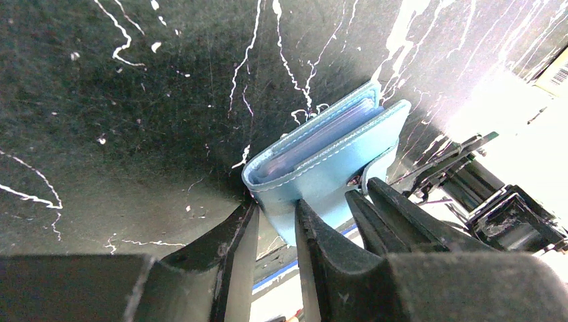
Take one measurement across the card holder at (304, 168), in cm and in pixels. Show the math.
Physical size ≈ 7.9 cm
Edges: (263, 213), (405, 118)
Size in the image = √((405 − 263)² + (213 − 118)²) = 171 px
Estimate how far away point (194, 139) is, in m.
0.095
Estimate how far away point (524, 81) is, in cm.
30.3
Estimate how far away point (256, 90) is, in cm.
9.4
